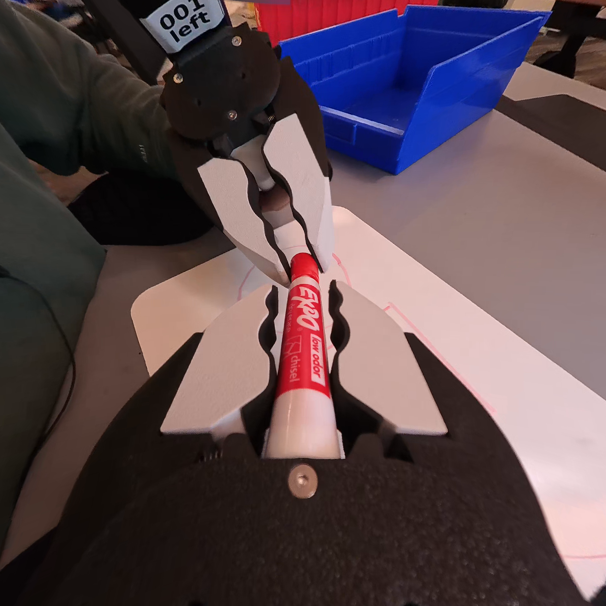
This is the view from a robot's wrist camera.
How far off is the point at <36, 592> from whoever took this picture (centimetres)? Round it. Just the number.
4
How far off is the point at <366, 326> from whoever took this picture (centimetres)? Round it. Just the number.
10
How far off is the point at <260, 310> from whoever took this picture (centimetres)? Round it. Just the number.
11
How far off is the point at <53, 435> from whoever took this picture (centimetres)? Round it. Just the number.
16
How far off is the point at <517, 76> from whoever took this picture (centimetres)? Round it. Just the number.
49
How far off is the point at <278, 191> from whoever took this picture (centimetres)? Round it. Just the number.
20
